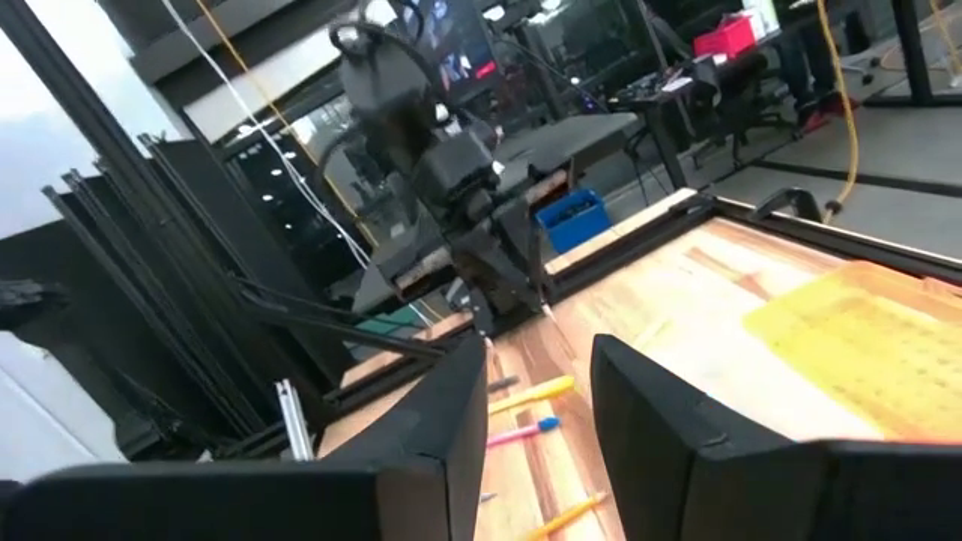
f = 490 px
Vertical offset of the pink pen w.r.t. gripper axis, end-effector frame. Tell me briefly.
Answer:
Around 28.5 cm down, I think.
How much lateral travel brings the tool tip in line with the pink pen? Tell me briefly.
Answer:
5.2 cm right, more or less.
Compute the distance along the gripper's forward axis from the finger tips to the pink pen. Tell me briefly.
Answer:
About 34.1 cm.
